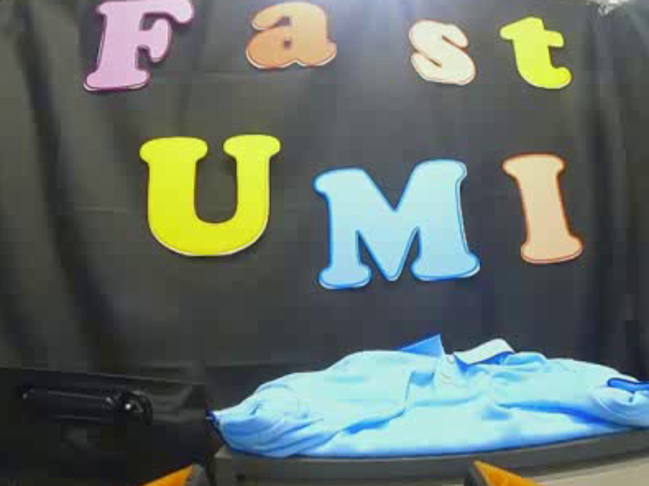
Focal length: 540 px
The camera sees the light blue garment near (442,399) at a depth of 41.6 cm.
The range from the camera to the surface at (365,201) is 117.2 cm.
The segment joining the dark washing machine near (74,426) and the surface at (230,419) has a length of 35.1 cm.
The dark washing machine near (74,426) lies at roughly 57.6 cm from the camera.
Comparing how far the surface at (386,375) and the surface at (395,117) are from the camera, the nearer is the surface at (386,375).
